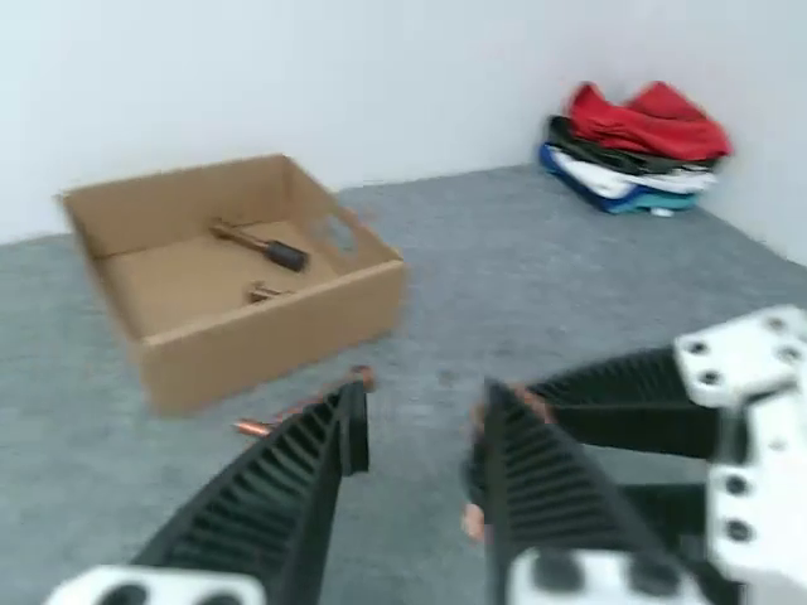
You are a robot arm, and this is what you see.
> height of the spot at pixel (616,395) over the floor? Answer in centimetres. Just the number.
19.0
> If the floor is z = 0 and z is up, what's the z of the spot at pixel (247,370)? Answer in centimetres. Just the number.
1.9
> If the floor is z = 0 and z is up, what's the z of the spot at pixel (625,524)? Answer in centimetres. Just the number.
23.2
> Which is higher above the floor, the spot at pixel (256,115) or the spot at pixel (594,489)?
spot at pixel (594,489)
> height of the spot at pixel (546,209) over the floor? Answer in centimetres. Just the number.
0.0
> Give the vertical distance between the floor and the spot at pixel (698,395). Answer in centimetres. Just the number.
20.6
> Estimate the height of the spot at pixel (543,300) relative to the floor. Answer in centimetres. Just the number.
0.0
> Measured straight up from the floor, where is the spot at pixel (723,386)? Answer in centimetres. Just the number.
21.2
